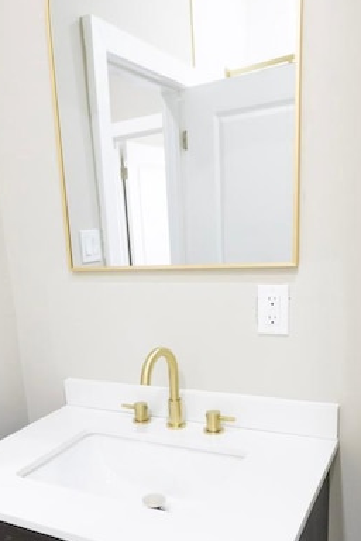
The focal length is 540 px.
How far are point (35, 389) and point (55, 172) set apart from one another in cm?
64

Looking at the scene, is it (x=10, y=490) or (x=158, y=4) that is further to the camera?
(x=158, y=4)

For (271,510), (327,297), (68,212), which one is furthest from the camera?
(68,212)

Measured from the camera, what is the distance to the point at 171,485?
1194mm

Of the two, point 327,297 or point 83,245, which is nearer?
point 327,297

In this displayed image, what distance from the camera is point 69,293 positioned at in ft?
4.83

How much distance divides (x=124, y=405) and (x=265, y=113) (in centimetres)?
78

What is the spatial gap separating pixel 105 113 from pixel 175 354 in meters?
0.61

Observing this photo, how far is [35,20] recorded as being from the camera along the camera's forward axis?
4.66ft

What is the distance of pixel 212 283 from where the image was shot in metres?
1.30

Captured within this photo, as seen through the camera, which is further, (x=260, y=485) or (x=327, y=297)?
(x=327, y=297)

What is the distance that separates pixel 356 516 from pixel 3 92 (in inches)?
54.8

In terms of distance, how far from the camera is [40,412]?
158 cm

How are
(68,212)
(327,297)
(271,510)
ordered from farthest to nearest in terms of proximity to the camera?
1. (68,212)
2. (327,297)
3. (271,510)

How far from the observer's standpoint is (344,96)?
1164mm

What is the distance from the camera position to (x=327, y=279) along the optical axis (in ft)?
3.94

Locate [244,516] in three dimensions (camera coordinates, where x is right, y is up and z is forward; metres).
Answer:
(0.11, -0.44, 0.90)

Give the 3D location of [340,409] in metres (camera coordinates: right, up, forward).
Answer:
(0.35, -0.32, 1.21)

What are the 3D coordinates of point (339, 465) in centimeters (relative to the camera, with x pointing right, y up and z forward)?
(36, -46, 124)

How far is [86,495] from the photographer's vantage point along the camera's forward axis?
98cm

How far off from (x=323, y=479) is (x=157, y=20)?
42.0 inches

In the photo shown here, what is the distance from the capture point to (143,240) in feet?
4.47

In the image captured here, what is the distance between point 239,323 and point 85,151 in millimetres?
580
